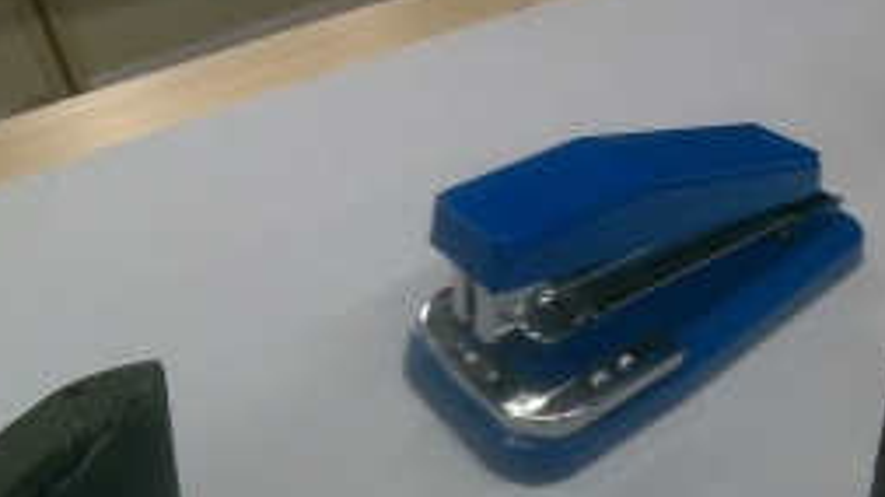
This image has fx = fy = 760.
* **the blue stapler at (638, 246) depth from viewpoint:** 169 millimetres
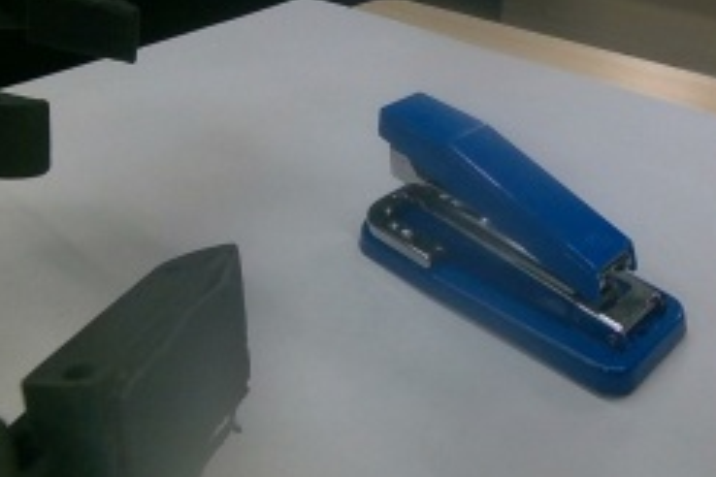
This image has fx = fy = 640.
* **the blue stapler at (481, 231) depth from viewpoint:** 241 millimetres
